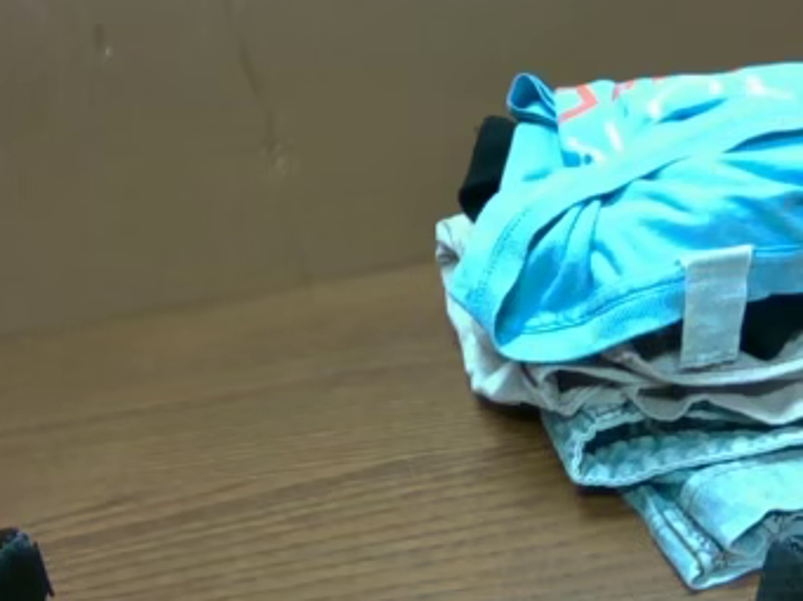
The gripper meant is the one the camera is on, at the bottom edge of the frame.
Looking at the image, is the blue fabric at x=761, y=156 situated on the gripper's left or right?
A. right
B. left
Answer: A
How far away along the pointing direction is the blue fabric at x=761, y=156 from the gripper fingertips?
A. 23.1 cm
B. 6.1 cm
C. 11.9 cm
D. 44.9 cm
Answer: A
